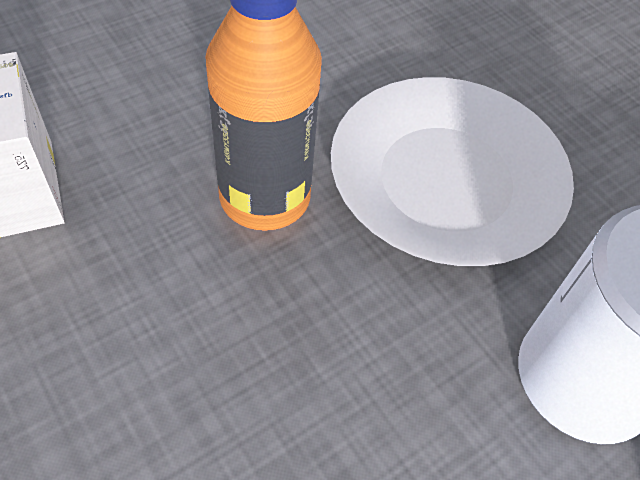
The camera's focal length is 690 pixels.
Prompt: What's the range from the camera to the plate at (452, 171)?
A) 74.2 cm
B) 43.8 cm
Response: B

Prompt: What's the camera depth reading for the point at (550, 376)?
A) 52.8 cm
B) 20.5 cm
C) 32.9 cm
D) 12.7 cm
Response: C

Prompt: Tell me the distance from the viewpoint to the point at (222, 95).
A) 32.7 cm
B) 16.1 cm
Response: A

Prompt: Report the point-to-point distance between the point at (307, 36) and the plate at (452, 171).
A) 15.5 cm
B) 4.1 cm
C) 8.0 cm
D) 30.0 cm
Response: A

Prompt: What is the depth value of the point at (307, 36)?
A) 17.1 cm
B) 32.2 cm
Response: B

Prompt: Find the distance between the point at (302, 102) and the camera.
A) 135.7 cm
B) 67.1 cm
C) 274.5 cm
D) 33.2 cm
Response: D

